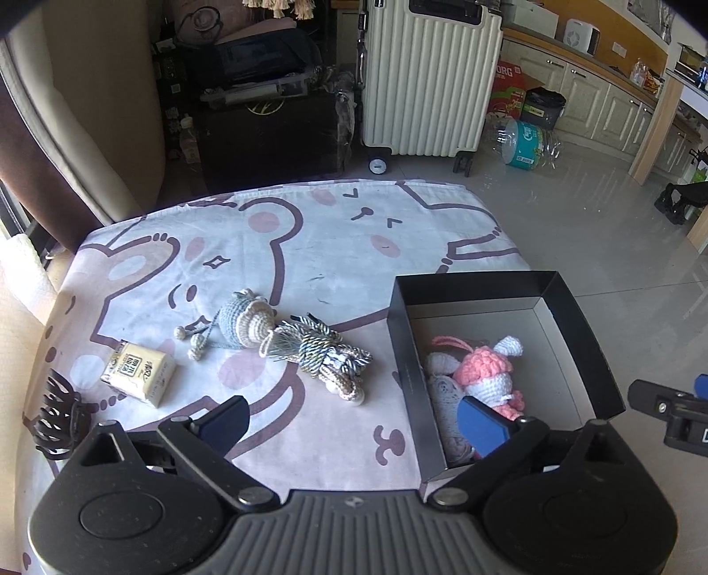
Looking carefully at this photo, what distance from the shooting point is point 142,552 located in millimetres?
38

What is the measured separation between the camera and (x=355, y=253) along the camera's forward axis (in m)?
0.41

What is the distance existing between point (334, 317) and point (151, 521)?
0.31m

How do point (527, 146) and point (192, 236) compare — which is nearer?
point (192, 236)

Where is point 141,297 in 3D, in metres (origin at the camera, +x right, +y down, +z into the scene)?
(-0.272, -0.033, 0.363)

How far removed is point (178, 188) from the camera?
2.432 feet

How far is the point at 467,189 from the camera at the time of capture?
0.53 metres

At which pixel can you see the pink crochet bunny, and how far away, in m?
(489, 374), 0.260 m

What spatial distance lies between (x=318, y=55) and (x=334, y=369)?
837mm

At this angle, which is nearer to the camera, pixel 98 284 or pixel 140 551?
pixel 140 551

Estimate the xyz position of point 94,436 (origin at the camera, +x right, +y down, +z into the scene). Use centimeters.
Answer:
(-7.8, 3.4, 7.2)

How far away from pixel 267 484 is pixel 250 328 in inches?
5.52

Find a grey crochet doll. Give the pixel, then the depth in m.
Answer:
(245, 317), 0.292 m

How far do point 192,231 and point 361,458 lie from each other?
386 millimetres

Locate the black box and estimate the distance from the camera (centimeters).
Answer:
[574,310], 29.6 centimeters

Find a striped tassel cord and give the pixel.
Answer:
(324, 356)

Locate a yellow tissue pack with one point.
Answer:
(140, 374)

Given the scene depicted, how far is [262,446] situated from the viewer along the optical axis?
0.27m

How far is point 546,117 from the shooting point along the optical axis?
3.105ft

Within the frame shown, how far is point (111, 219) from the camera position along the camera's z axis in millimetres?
445

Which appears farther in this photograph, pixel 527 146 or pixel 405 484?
pixel 527 146

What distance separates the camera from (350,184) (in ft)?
1.60
